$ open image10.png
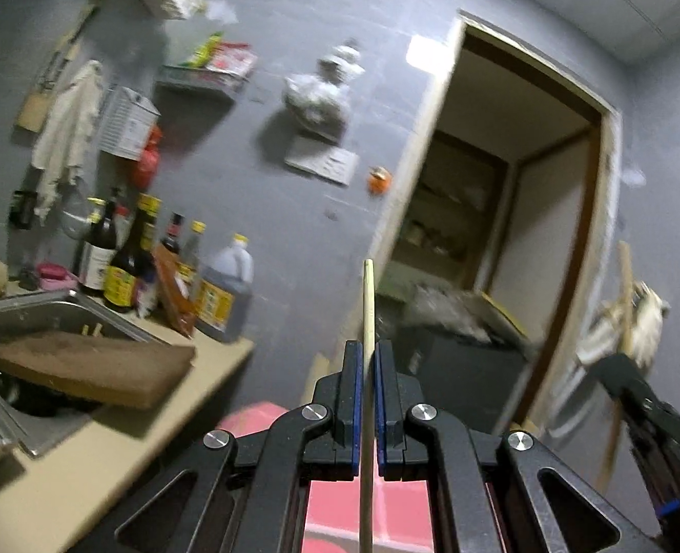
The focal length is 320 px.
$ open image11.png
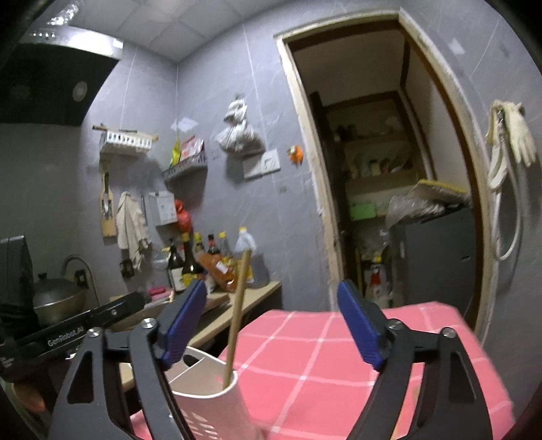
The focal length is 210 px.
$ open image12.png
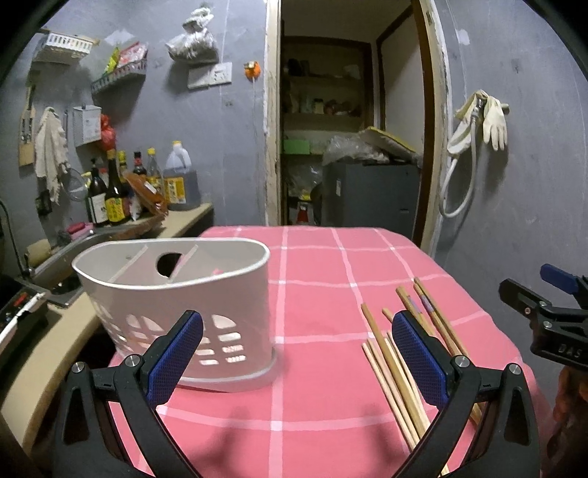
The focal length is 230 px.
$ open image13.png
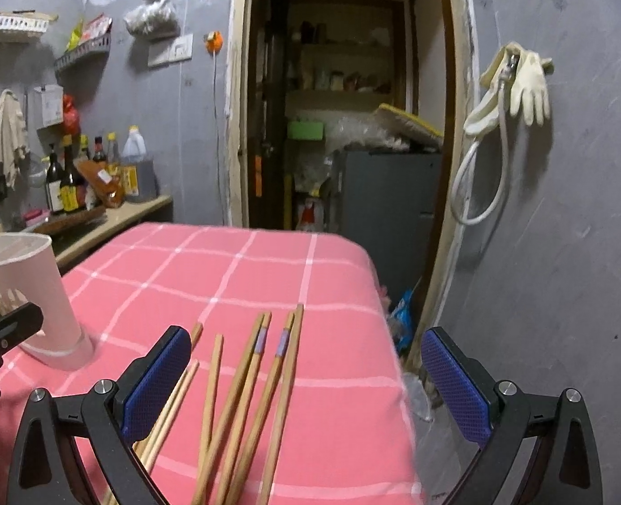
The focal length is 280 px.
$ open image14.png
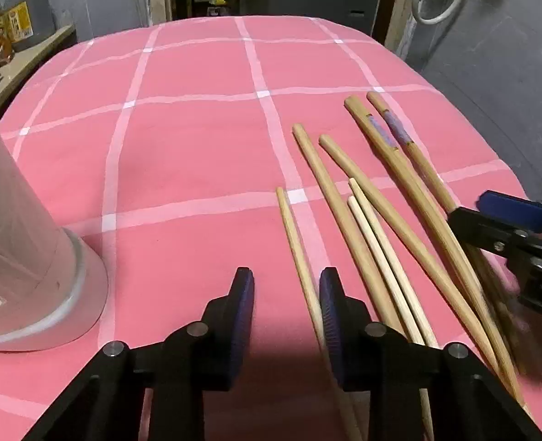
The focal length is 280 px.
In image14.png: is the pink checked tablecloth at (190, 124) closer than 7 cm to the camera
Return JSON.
{"answer": false}
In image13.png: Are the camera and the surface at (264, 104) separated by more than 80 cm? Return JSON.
{"answer": true}
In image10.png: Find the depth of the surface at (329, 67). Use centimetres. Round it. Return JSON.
{"answer_cm": 68}
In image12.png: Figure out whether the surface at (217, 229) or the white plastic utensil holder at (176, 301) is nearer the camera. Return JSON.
{"answer": "white plastic utensil holder at (176, 301)"}
